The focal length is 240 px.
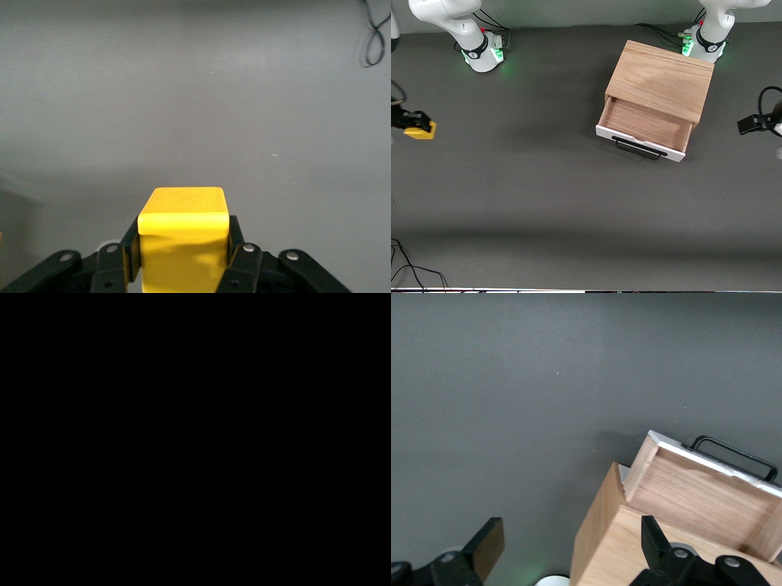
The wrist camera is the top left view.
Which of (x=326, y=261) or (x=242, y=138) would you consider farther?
(x=326, y=261)

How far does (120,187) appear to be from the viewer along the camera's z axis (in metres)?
0.56

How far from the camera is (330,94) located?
0.52 metres

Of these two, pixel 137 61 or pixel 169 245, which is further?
pixel 137 61

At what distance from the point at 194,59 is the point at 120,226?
435 mm

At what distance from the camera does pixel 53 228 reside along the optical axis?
58.6 cm

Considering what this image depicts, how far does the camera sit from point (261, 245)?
0.60 meters

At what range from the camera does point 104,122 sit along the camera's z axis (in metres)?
0.53

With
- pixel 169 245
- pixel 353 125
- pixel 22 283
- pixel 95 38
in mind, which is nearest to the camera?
pixel 22 283

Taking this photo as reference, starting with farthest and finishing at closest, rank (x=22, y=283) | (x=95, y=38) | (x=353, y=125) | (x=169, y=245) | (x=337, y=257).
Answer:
(x=337, y=257)
(x=353, y=125)
(x=95, y=38)
(x=169, y=245)
(x=22, y=283)

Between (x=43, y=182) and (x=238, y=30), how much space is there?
563 millimetres

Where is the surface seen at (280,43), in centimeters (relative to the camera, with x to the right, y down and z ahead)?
(17.7, -22.1, 49.6)

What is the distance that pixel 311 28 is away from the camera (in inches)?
19.29

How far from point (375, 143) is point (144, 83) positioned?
0.54 metres

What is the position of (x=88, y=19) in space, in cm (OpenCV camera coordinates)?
(-22.4, -26.6, 48.5)

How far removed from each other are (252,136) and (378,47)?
32.4 cm

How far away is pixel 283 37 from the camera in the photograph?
494mm

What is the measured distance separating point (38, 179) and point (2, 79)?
0.24 m

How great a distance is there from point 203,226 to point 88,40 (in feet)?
1.68

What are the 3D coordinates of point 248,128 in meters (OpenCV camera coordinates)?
(0.117, -0.043, 0.534)

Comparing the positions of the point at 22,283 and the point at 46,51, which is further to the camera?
the point at 46,51

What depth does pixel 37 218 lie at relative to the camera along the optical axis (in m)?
0.58

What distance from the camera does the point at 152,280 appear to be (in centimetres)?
12.8
